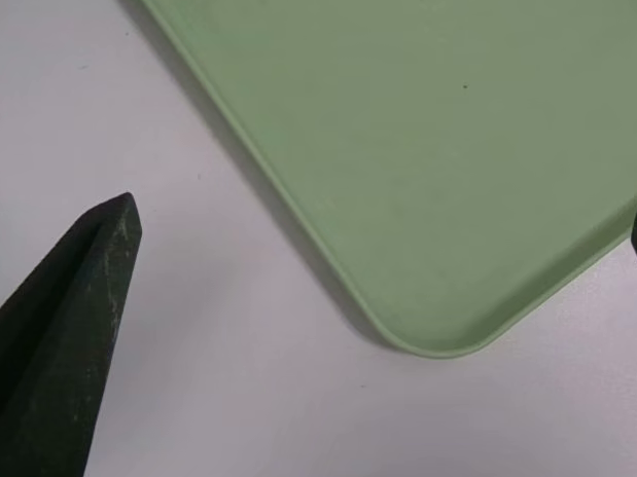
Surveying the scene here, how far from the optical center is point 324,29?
264 mm

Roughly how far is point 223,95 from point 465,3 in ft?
0.344

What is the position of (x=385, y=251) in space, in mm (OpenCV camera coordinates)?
(27, 5, 264)

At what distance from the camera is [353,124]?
0.264 m

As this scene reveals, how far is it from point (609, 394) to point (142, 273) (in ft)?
0.647

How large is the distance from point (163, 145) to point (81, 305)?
0.174m

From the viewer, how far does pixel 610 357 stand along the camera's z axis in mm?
273

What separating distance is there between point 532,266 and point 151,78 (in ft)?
0.556

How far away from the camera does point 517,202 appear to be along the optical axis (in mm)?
269

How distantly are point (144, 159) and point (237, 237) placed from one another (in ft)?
0.154

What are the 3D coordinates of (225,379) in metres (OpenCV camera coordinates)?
(-0.036, 0.055, 0.261)

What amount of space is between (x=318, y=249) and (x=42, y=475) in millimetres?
187

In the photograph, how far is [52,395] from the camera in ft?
0.276

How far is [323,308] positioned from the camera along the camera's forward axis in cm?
26.4

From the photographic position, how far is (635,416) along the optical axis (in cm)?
27.3

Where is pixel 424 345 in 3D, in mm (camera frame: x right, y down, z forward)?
(43, 43, 265)

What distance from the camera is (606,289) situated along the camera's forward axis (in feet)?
0.895

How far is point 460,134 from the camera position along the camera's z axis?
0.877 feet
